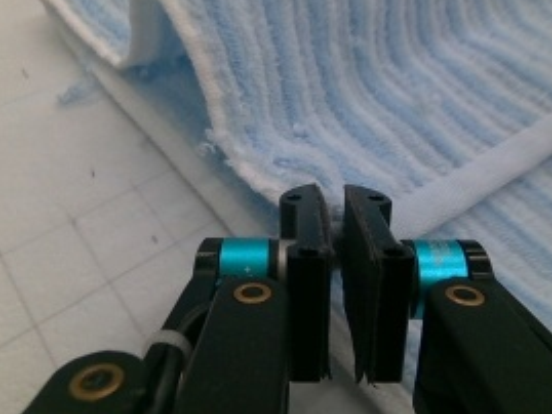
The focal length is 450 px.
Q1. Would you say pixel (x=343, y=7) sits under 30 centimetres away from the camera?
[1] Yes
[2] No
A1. 1

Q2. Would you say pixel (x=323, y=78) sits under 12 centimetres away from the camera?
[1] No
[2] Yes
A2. 1

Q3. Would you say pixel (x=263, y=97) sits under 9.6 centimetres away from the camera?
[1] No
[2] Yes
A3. 1

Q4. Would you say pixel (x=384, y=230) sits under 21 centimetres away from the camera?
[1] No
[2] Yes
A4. 2

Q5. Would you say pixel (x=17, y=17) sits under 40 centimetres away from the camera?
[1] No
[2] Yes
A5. 2

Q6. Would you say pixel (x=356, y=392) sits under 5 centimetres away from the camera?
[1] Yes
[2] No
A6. 2

